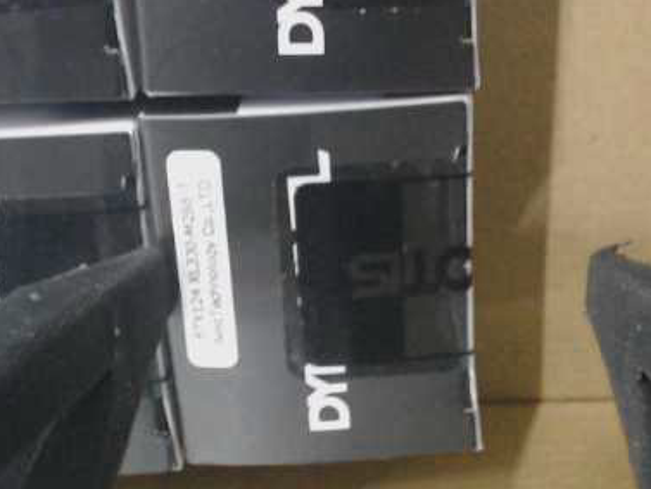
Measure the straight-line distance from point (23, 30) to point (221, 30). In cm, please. About 2.8 centimeters, straight-line.
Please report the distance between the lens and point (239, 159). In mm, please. Looks like 162 millimeters.
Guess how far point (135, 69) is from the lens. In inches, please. It's 6.3 inches away.
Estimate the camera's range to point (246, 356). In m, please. Approximately 0.173 meters.
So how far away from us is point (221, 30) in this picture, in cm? It's roughly 15.6 centimeters from the lens.
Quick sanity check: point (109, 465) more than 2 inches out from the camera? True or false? True.
